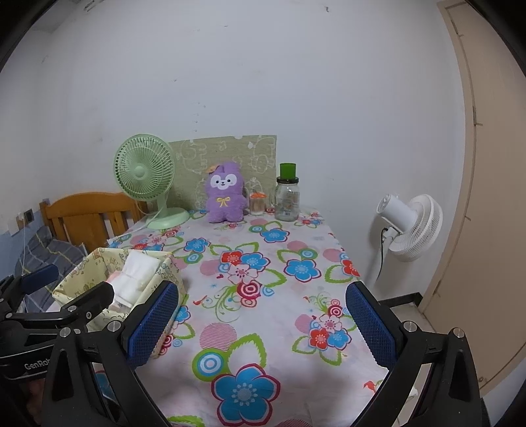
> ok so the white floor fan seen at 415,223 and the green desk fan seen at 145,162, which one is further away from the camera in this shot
The white floor fan is the farther one.
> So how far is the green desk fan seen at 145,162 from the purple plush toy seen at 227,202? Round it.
Around 0.30 meters.
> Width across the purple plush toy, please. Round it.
0.13 meters, roughly.
